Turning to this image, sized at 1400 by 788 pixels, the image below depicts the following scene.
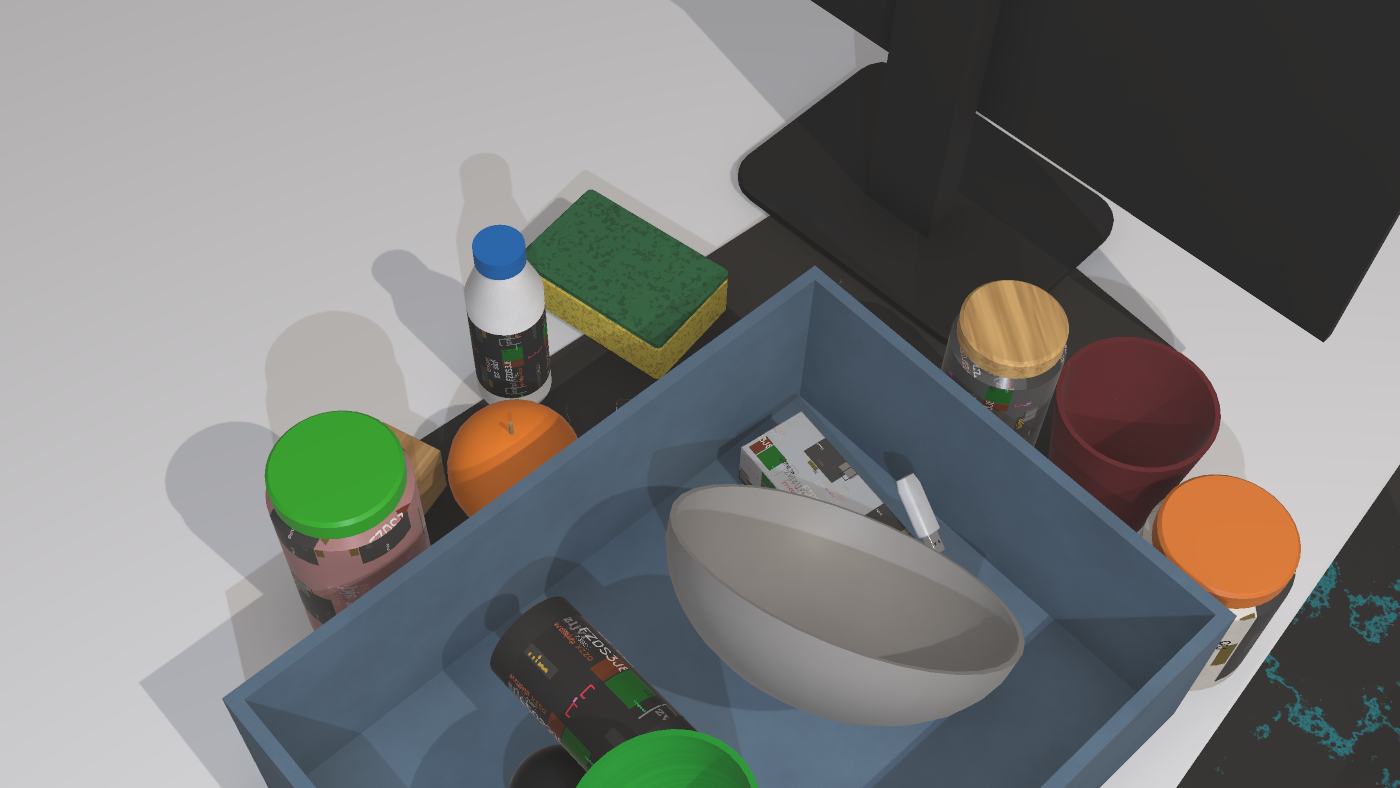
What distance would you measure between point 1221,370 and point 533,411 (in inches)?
17.63

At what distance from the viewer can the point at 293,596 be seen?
956 millimetres

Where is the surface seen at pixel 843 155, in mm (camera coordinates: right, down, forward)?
(100, -165, 1145)

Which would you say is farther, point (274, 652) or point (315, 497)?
point (274, 652)

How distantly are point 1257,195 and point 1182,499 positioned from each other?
0.175 meters

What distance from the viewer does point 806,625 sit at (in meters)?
0.898

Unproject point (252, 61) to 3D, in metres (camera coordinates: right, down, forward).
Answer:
(-0.325, -0.242, 1.199)

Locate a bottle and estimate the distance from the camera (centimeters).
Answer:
(507, 318), 95.1 centimeters

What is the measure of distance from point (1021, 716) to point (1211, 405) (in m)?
0.204

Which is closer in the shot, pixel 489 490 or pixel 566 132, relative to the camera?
pixel 489 490

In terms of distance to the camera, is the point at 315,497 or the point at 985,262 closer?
the point at 315,497

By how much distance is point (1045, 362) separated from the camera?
889 mm

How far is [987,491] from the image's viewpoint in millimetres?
929

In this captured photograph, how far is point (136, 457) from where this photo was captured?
3.302ft

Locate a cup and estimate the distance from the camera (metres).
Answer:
(1131, 423), 0.991 metres

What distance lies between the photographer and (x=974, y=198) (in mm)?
1125

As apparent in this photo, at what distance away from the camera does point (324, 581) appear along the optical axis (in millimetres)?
854

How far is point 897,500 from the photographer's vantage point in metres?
0.996

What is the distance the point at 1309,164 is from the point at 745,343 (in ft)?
1.033
